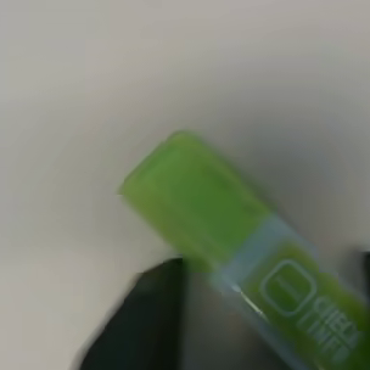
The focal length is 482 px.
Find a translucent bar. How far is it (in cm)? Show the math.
Location: (260, 293)
Edges: (256, 323), (318, 262)
Apparent span = sqrt((318 - 256)^2 + (323 - 262)^2) = 87 px
Real span ≈ 2.2 cm
Distance = focal length * real span / apparent span = 482 * 2.2 / 87 = 12.2 cm
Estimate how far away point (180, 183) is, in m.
0.126
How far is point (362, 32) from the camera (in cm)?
14.2
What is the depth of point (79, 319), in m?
0.130
